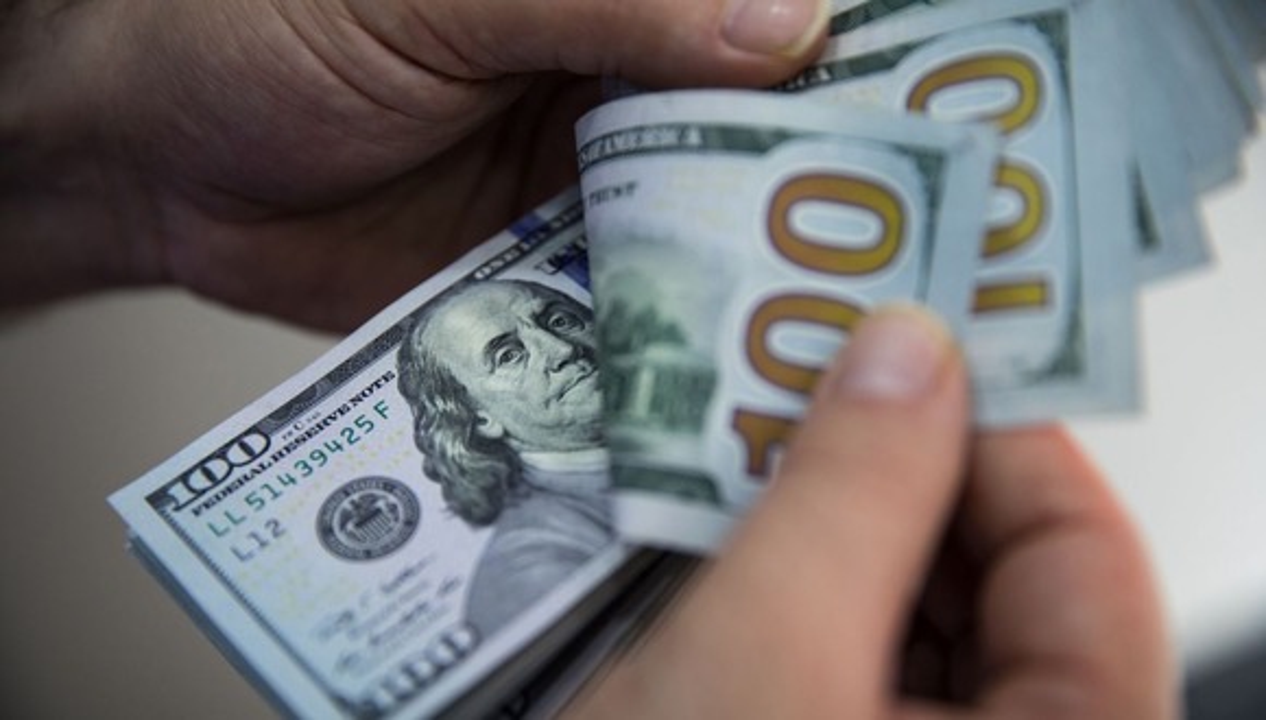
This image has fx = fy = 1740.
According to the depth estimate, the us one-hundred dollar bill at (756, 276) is 0.268 meters from the camera.
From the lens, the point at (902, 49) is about 0.288 meters away.
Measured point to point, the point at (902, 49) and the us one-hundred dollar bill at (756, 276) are 0.050 meters apart.
